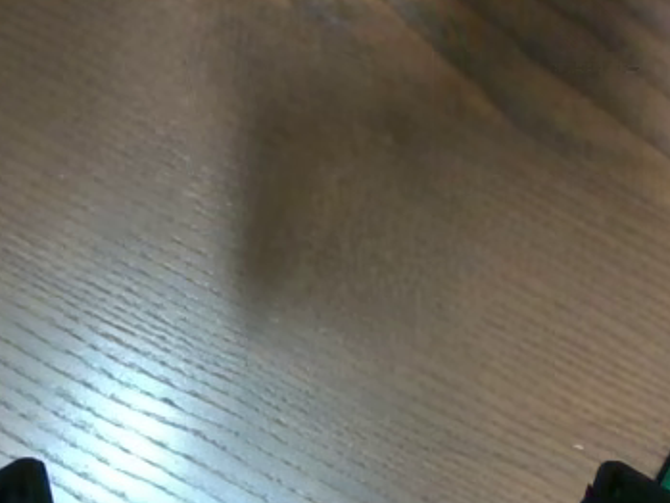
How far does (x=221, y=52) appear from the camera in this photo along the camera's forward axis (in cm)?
19.0

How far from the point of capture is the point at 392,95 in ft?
0.64

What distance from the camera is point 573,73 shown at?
0.653 feet

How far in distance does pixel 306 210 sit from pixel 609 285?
0.10 metres

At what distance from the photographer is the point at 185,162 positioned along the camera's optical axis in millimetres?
191

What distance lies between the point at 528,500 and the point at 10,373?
6.79 inches

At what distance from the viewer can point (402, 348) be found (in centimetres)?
19.9

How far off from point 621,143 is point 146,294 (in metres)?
0.16

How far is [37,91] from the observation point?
18.6 centimetres

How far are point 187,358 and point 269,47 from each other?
9.9 cm

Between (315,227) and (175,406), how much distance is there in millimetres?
72

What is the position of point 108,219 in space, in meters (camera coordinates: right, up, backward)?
(-0.070, 0.010, -0.190)

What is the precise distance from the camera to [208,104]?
191 mm

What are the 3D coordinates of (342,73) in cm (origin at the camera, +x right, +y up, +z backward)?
(0.2, 5.4, -19.3)

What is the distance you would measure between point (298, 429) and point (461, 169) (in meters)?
0.10

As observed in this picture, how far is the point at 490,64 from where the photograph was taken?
197 mm

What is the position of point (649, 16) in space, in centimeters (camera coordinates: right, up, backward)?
(9.8, 7.3, -20.0)

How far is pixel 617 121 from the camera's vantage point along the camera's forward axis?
0.20 m
